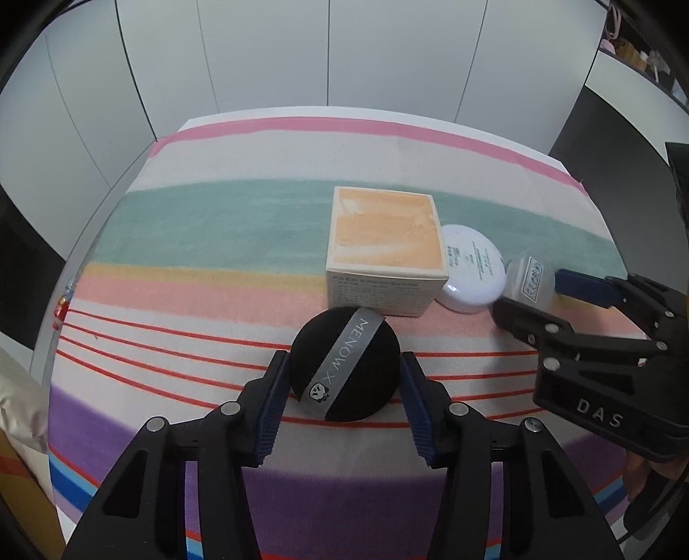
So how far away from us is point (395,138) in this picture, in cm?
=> 23 cm, roughly.
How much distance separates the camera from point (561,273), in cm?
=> Around 15 cm.
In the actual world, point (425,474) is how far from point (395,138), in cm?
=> Estimated: 27 cm.
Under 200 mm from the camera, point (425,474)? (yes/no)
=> yes
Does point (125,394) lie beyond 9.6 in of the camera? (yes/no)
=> no
